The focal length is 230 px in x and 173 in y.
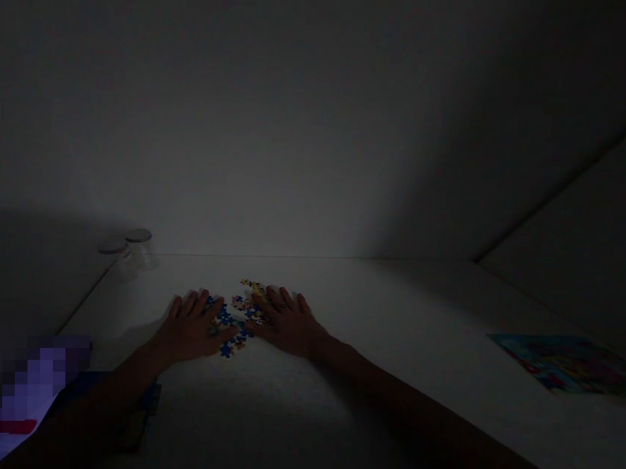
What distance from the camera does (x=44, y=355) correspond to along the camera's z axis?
20.7 cm

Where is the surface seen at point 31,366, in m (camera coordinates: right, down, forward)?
(-0.361, 0.241, 0.194)

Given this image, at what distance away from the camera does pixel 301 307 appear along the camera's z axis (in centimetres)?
46.3

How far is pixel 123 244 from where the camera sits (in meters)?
0.358

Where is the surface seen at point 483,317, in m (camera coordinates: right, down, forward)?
(0.301, 0.213, 0.596)

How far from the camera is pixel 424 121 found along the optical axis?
61.9cm

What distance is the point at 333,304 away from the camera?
0.569 metres

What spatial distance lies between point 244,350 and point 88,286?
1.135ft

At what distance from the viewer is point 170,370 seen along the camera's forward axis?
28.3 centimetres

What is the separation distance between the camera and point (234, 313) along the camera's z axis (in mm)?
411

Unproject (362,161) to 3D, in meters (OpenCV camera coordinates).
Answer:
(0.097, -0.214, 0.601)

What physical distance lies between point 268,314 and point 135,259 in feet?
1.062

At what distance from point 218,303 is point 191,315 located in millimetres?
59

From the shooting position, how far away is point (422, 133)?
0.628 metres

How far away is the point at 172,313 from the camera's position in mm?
356
